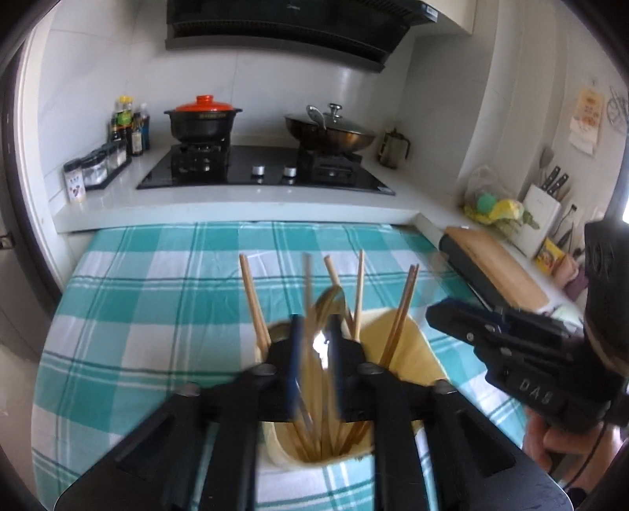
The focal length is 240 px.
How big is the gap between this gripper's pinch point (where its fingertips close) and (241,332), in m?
0.226

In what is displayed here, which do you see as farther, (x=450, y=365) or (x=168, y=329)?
(x=450, y=365)

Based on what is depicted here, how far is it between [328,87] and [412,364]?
1062 millimetres

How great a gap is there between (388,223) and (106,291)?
0.685 m

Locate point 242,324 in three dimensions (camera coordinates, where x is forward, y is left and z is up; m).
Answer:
(0.331, 0.101, -0.093)

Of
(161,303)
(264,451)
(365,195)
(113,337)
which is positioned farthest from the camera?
(365,195)

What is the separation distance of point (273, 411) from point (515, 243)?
3.127ft

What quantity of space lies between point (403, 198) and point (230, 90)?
78.7 cm

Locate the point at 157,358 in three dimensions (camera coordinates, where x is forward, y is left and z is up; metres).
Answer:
(0.254, 0.204, -0.130)

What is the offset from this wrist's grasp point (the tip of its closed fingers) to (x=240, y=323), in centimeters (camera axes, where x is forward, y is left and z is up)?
(20.3, 10.4, -5.7)

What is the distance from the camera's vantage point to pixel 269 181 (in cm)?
60.0

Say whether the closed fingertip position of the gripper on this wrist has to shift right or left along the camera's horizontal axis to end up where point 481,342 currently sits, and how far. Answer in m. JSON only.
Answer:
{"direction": "right", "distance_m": 0.100}

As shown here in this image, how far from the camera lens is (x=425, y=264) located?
0.543m

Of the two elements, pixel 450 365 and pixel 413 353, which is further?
pixel 450 365

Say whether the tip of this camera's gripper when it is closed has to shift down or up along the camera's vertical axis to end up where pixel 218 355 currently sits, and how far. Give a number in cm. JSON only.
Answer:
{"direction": "down", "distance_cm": 9.1}

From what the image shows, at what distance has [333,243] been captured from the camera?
21.00 inches

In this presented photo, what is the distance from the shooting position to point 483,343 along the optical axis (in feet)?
0.360

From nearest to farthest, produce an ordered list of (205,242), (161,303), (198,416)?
1. (198,416)
2. (161,303)
3. (205,242)

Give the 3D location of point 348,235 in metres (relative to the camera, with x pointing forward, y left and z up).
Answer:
(0.564, -0.084, 0.057)

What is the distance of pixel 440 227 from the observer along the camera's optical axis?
59.2 cm

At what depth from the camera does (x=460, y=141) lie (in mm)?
680

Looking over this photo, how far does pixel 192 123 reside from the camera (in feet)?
1.772

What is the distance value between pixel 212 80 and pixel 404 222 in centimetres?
89.7

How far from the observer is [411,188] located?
2.728 feet

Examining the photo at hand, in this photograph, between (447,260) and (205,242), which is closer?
(205,242)

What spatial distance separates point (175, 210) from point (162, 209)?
3.1cm

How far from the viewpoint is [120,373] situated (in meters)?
0.217
